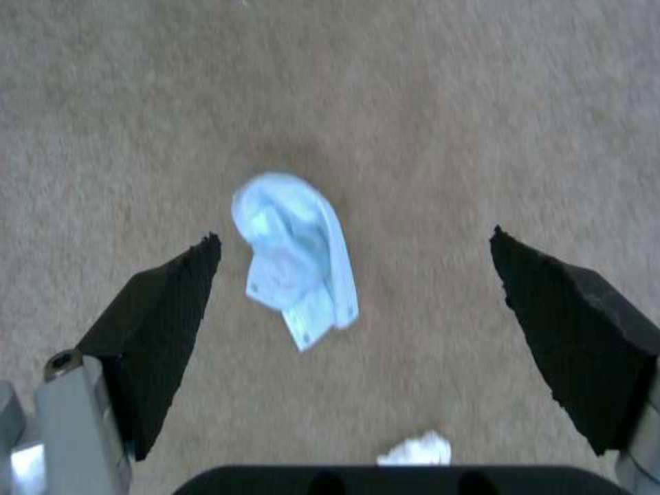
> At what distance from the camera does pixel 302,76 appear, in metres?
0.307
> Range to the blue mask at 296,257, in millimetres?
274
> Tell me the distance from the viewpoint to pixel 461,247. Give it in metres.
0.335
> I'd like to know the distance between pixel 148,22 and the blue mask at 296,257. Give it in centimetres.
19.8
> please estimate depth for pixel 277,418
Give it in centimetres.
30.5
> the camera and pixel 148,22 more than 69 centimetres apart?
Nope
